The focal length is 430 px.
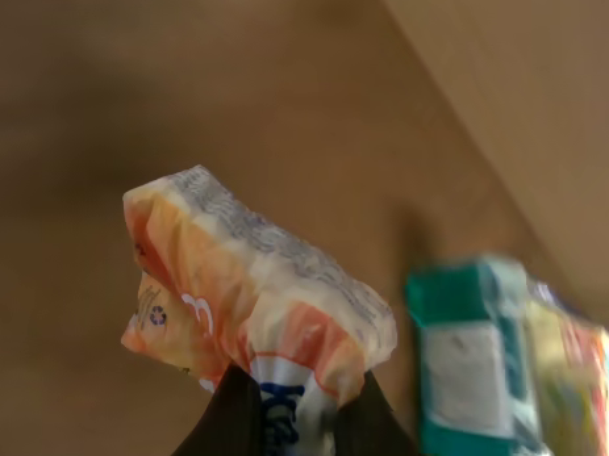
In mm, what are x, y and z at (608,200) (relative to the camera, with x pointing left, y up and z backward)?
(-239, 22, -341)

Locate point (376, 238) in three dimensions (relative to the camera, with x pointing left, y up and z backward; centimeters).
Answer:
(-5.1, -0.7, -30.3)

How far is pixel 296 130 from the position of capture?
302mm

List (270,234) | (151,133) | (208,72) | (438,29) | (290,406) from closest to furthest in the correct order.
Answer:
(290,406)
(270,234)
(151,133)
(208,72)
(438,29)

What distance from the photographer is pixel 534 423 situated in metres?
0.225

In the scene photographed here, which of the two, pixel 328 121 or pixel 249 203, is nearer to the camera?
pixel 249 203

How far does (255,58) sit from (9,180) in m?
0.179

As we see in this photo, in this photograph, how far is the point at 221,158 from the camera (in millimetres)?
268

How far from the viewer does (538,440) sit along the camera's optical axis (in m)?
0.224

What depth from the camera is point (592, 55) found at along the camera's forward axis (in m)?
0.301

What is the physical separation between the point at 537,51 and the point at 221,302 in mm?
340

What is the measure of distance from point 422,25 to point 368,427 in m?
0.384

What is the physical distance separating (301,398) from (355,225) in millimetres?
234

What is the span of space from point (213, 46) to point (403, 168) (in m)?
0.166

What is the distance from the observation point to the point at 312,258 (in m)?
0.090

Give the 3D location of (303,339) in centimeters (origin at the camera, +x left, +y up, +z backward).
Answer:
(0.0, -1.9, -7.2)

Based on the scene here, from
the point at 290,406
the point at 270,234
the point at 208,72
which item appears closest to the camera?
the point at 290,406

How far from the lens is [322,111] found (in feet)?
1.045

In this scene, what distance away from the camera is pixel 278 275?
0.080 meters

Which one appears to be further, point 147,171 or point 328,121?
point 328,121

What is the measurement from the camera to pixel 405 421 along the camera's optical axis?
0.267 m

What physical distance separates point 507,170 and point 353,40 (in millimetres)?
178

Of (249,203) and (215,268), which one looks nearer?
(215,268)
